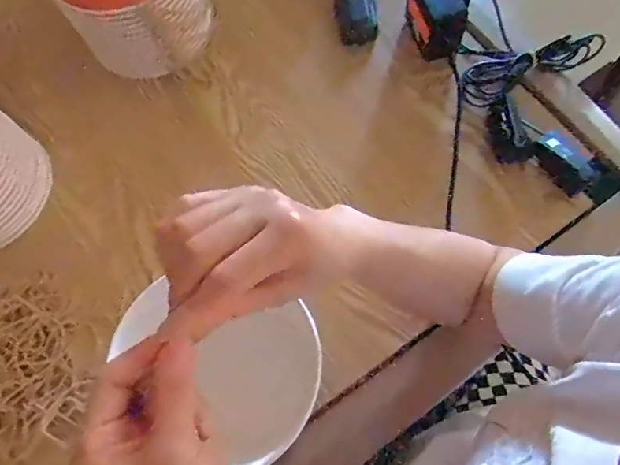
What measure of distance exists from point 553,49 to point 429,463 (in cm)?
49.2

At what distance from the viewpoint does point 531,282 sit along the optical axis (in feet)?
1.21

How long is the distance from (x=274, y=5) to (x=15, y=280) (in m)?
0.47

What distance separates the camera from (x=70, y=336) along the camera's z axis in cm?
51.9

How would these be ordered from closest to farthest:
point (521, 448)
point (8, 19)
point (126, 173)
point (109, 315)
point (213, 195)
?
1. point (213, 195)
2. point (521, 448)
3. point (109, 315)
4. point (126, 173)
5. point (8, 19)

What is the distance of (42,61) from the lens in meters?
0.67

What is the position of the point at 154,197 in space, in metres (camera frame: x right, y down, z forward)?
(-0.185, -0.042, 0.587)

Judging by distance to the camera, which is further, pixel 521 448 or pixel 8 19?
pixel 8 19

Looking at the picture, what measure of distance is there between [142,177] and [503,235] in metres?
0.43

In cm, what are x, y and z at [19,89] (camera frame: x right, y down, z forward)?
(-38.4, -18.9, 65.8)

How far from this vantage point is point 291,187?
56.7cm

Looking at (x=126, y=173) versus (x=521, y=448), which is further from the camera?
(x=126, y=173)

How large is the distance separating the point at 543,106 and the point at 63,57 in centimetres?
61.9

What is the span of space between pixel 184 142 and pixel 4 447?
0.37m

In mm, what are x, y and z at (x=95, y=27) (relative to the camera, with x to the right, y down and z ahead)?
(-260, -249, 600)

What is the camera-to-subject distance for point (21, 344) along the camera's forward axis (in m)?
0.50

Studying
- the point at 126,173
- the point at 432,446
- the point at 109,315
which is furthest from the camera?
the point at 126,173

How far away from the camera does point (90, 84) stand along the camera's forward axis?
637 mm

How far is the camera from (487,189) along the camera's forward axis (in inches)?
21.45

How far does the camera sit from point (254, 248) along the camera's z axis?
235 mm

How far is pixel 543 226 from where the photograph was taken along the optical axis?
53.0 cm

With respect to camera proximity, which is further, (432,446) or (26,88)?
(26,88)

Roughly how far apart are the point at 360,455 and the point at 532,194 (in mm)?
339
